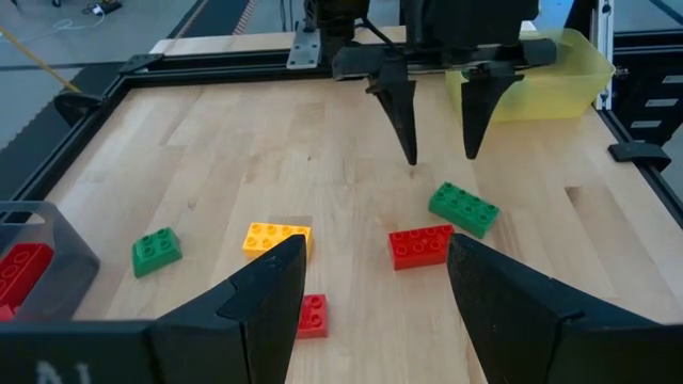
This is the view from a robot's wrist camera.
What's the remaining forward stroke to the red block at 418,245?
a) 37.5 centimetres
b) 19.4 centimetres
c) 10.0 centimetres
b

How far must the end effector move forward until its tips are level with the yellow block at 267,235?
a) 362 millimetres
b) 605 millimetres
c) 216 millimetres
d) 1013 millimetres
c

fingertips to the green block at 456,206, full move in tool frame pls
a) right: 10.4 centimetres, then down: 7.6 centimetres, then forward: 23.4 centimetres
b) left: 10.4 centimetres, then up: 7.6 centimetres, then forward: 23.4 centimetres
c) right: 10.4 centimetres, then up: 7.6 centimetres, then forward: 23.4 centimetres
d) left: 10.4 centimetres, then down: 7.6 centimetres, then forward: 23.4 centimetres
a

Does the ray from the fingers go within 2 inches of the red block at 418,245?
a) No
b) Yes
a

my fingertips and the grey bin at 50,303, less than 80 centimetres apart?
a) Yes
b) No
a

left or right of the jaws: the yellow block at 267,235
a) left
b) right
a

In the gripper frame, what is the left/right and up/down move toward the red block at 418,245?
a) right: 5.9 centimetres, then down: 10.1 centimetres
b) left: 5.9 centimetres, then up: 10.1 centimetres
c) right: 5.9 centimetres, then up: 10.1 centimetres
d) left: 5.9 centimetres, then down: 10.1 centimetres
a

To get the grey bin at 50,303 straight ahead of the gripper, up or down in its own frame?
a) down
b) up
a

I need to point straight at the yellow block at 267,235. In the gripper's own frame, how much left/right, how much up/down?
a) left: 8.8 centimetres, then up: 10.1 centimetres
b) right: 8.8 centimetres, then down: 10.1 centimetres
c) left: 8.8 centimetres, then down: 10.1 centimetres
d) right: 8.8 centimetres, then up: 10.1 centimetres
c

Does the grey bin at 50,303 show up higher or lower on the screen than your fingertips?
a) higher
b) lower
b

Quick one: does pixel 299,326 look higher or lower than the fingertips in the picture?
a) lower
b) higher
a

